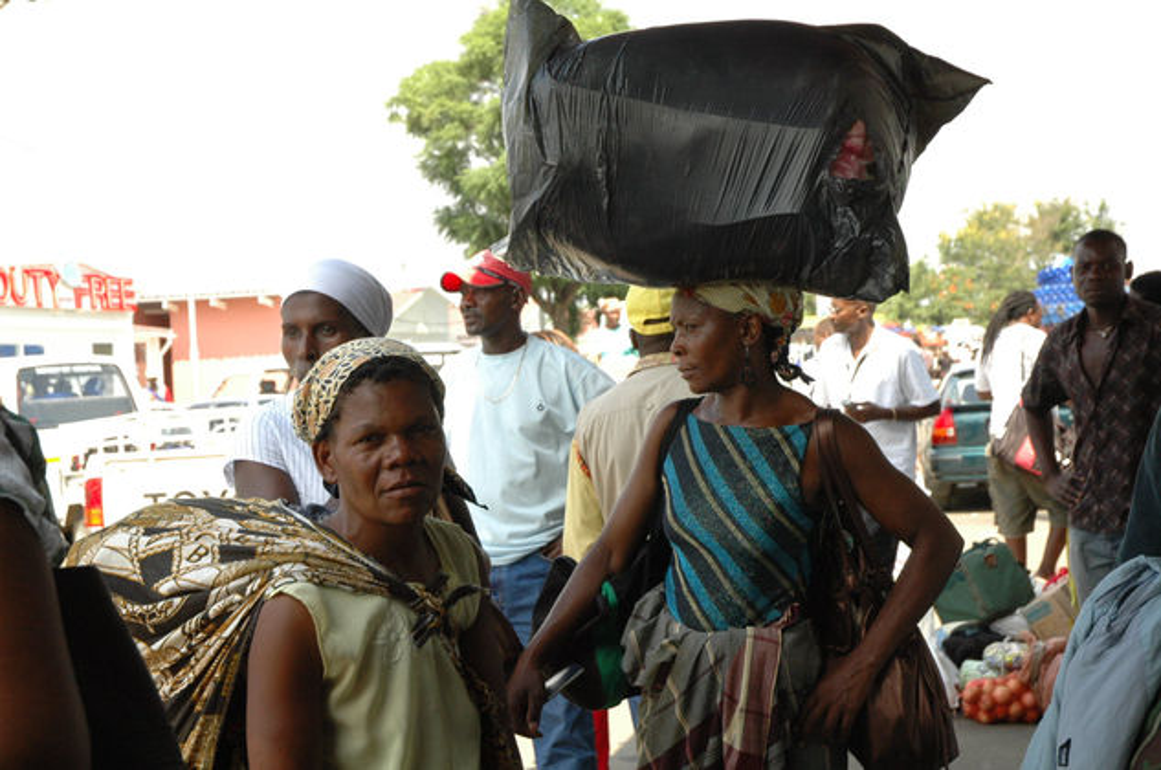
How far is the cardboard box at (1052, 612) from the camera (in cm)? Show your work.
Edge pixels: (1022, 617), (1074, 595)
Actual span ≈ 28.5 cm
Span in the image = √((1074 − 1022)² + (617 − 595)²) = 56 px
Focal length ≈ 1270 px
Distance = focal length × actual span / span in the image = 1270 × 28.5 / 56 = 646.3 cm
